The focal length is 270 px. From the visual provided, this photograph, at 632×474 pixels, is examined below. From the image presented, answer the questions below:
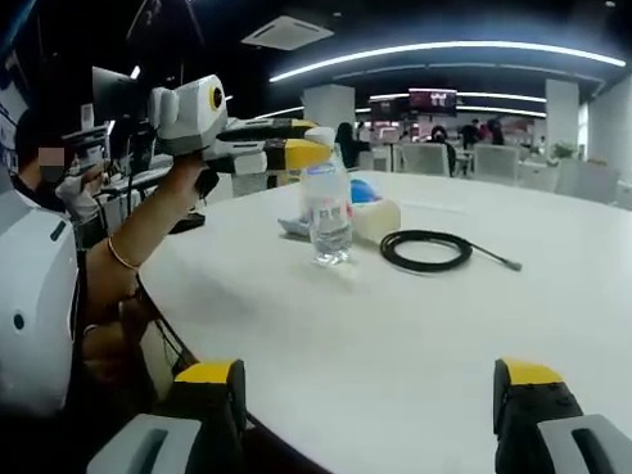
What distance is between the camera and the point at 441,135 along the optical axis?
261.1cm

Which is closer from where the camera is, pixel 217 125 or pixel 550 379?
pixel 550 379

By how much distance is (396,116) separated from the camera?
11.908 feet

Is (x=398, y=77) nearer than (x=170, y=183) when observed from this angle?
No

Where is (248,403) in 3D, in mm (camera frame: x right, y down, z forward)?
(-54, 119, 166)

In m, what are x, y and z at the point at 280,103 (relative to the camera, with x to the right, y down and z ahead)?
(-0.844, -2.841, 5.307)

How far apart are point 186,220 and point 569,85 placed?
6.747 meters

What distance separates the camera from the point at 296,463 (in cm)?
12.7

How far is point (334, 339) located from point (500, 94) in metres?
6.199

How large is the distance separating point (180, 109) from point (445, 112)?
3.595 m

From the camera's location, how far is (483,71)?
13.431 feet

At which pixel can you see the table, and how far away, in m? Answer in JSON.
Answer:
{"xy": [468, 341], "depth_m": 0.198}

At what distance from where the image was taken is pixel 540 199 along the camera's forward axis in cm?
68.3

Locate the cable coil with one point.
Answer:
[427,251]

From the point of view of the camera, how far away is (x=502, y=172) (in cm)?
213.3

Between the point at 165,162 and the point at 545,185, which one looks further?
the point at 545,185

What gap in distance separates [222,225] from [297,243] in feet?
0.781

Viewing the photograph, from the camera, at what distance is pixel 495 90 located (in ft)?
13.584

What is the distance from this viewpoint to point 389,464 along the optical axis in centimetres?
11.1
